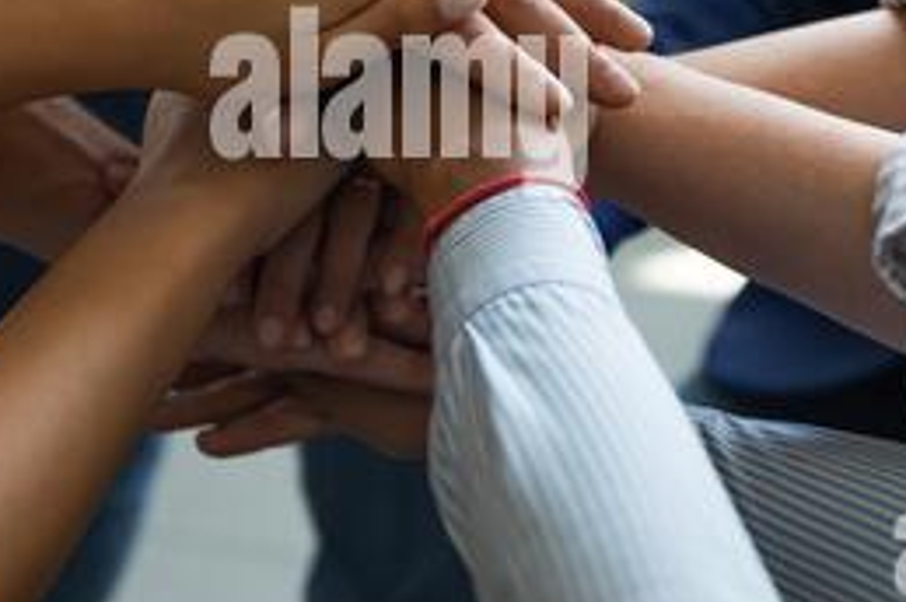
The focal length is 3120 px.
If you stretched a string from the spot at x=379, y=421 straight to the red beaded bracelet seen at x=494, y=194, how long would it be, in m? Answer: ~0.19 metres
Quick check: how far is the spot at x=834, y=138 from the spot at x=253, y=138, in m? Answer: That's roughly 0.24 metres.
Work out how far the spot at x=379, y=421 is from the camera's viewpoint. Give it in m. Answer: Maybe 1.34 metres.
Can you tell how far the red beaded bracelet is from the camera, in m? Answer: 1.18 metres.
please estimate depth for the spot at x=253, y=138
Give it in m. Answer: It's 1.28 metres away.
